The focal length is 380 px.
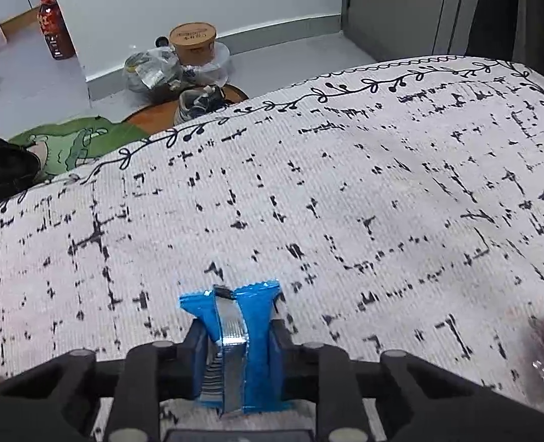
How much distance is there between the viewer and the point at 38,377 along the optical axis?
0.07 m

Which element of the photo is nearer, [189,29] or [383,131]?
[383,131]

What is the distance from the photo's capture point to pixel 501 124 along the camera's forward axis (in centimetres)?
22.9

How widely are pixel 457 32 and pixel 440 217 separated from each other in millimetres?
871

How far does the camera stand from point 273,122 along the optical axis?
23.6 cm

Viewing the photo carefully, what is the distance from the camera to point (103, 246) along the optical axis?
196 mm

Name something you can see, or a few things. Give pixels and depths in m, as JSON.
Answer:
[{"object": "blue snack packet", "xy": [237, 346], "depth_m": 0.126}, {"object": "patterned blanket", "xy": [394, 205], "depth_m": 0.191}]

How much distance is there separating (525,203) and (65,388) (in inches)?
9.84

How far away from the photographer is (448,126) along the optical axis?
233 mm

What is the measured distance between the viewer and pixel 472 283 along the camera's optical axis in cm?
16.5

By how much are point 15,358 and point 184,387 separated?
0.14 metres

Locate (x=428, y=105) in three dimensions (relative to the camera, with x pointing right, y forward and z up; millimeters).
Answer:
(113, 244, 83)

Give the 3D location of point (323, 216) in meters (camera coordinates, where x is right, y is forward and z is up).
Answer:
(0.028, 0.200, 0.002)

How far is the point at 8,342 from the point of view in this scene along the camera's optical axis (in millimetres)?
168

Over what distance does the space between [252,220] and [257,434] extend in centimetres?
14.9

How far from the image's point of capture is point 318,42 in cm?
122.5

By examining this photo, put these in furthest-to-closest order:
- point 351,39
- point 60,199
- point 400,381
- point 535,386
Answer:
point 351,39 > point 60,199 > point 535,386 > point 400,381

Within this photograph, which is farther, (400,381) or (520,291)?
(520,291)
